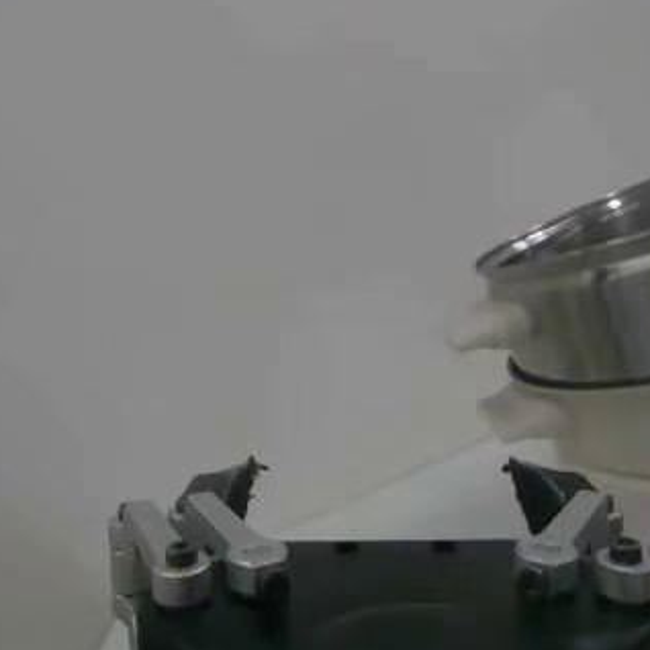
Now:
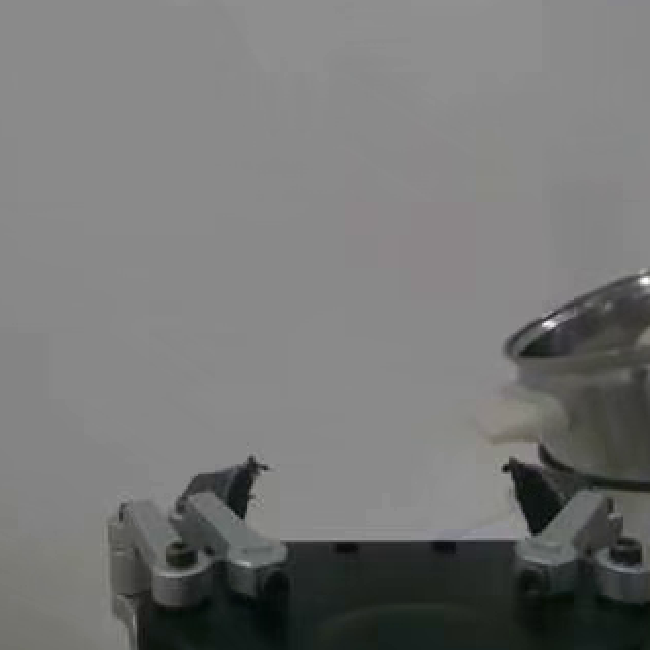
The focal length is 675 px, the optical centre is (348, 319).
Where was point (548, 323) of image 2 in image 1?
[519, 245]
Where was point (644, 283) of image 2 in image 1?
[614, 205]
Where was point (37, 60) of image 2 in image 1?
out of view
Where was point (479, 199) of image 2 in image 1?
[457, 130]
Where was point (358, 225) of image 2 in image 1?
[337, 157]
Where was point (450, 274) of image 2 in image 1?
[428, 206]
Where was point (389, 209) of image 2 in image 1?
[367, 141]
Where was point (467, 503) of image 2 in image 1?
[445, 430]
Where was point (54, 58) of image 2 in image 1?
out of view
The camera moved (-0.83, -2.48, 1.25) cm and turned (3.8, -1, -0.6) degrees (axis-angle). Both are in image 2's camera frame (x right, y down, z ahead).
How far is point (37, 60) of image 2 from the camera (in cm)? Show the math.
In image 1: out of view, so can't triangulate
Depth: about 64.7 cm
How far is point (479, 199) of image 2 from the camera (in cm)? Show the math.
In image 1: (457, 130)
Lens distortion: small
With the camera's turn undone = (457, 130) rotated by (-3.8, 1, 0.6) degrees = (469, 178)
Shift in y = 178 - 199 = -21 px
Pixels from centre = 178 - 319 = -141 px
Depth = (focal length * move down - pixels from centre * move ahead) / shift = (675 * (-2.48) - (-141) * 1.25) / (-21) = (-1674 - (-176.25)) / (-21) = -1497.75 / (-21) = 71.3 cm
